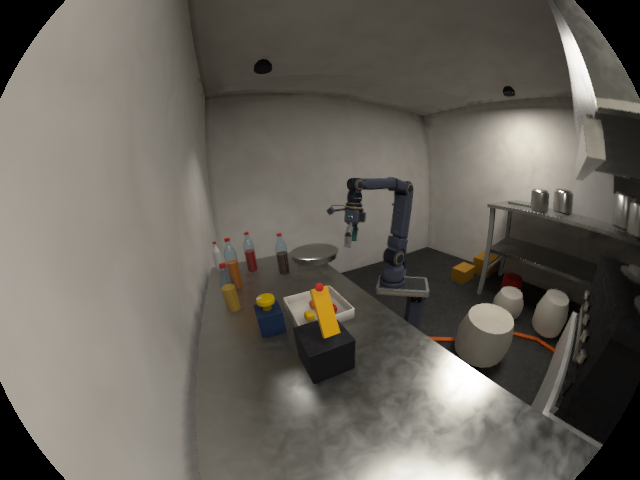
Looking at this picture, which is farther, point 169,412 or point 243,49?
point 243,49

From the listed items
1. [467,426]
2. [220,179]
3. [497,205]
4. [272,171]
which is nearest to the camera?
[467,426]

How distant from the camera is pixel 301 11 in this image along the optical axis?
868 millimetres

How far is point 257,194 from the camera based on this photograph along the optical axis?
8.707ft

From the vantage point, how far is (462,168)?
304.9cm

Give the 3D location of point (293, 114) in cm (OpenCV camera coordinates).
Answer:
(-37.0, -175.0, 256.8)

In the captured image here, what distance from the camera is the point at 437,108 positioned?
2.94 meters

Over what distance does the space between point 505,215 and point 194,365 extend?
4.03m

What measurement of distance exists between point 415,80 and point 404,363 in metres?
3.03

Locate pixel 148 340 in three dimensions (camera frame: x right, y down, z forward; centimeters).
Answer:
(-44.1, 25.8, 37.1)

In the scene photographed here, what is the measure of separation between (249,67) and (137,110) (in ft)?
6.07

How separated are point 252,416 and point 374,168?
3.48 m

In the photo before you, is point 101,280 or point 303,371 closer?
point 101,280

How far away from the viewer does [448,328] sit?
1805 millimetres

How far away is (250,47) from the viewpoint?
1.25 m

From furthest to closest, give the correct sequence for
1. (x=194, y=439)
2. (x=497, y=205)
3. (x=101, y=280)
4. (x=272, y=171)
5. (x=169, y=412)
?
(x=272, y=171) > (x=497, y=205) > (x=194, y=439) > (x=169, y=412) > (x=101, y=280)

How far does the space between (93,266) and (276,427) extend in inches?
21.56

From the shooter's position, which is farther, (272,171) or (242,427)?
(272,171)

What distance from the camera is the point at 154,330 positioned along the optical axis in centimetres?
42.3

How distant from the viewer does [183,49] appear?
74.2 cm

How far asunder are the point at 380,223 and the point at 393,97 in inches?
85.65

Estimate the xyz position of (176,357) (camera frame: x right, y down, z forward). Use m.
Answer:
(-0.468, 0.383, 0.500)

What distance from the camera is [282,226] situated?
9.487ft
